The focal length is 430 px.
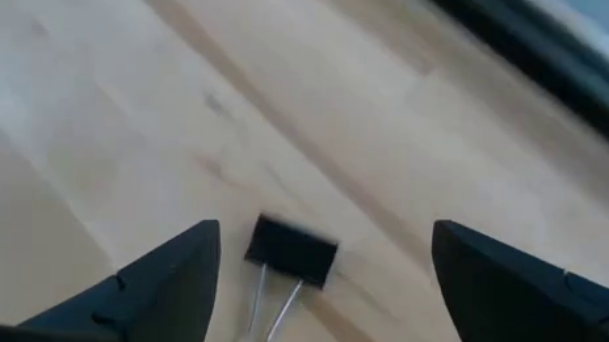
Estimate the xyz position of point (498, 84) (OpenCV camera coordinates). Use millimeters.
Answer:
(88, -40, 196)

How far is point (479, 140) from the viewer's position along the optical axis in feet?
0.618

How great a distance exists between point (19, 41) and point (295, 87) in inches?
5.29

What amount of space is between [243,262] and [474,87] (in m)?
0.129

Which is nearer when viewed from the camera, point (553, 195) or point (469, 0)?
point (553, 195)

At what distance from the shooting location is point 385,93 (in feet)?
0.635

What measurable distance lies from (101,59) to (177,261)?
0.500ft

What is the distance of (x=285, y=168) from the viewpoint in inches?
7.21

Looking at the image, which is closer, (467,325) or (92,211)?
(467,325)

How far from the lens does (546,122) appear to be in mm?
191

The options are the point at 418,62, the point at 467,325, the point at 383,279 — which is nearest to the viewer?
the point at 467,325

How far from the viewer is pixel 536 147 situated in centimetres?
18.8

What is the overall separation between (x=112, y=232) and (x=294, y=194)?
77 mm

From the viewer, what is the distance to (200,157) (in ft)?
0.602

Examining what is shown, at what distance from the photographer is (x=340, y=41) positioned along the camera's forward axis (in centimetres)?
20.0

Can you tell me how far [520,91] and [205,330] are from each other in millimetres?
172

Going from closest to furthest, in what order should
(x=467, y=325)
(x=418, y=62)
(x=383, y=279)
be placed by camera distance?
1. (x=467, y=325)
2. (x=383, y=279)
3. (x=418, y=62)

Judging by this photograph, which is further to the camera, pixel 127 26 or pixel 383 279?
pixel 127 26

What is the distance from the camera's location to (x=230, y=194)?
0.180 m

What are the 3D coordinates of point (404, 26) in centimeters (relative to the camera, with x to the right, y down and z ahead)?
(4.8, -6.9, 20.3)

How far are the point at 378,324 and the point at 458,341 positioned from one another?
0.102ft

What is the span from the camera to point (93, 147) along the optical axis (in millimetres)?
184

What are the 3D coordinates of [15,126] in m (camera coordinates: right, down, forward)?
(-0.130, -0.020, 0.186)
